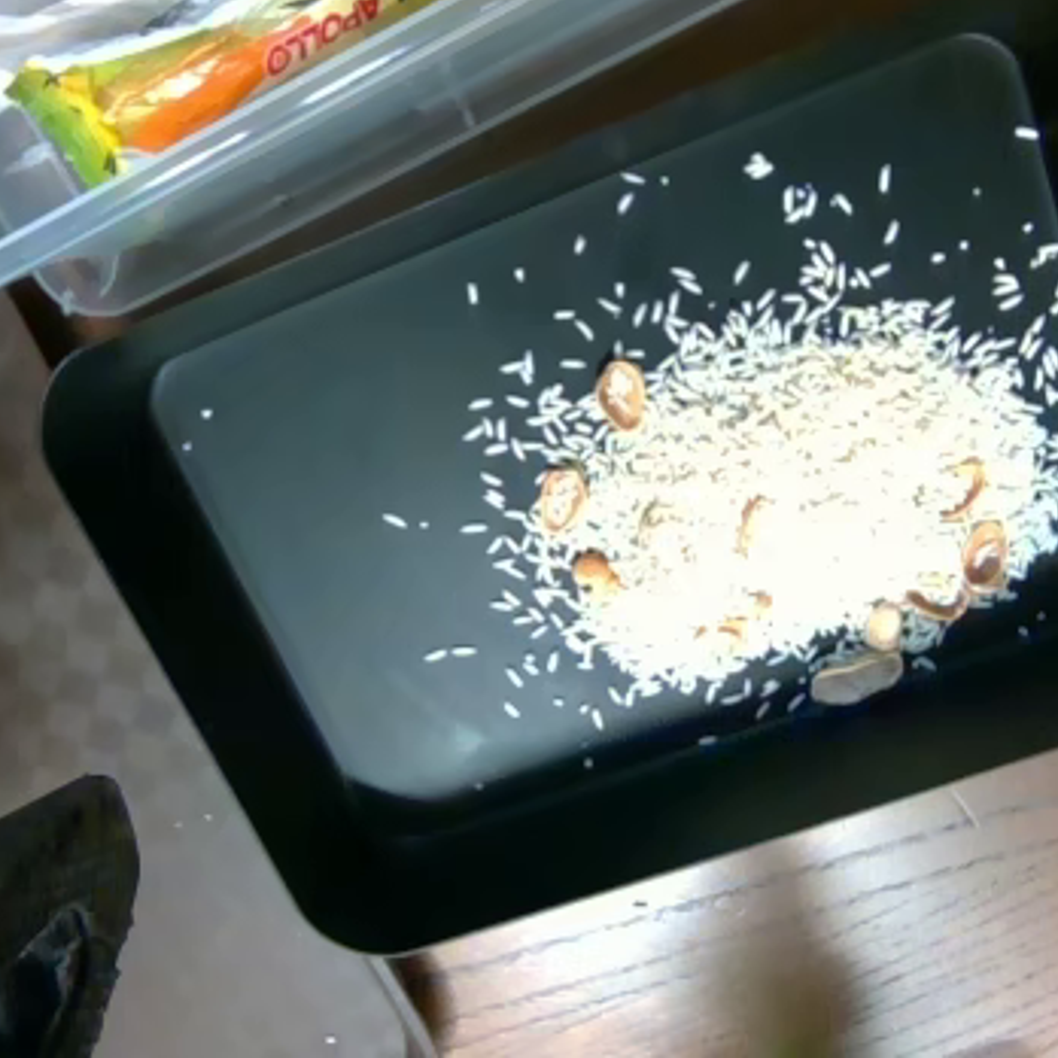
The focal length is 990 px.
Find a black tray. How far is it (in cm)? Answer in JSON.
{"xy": [241, 445], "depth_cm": 27.9}
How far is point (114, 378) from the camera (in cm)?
25.8
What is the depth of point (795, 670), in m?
0.295
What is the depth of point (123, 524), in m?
0.259
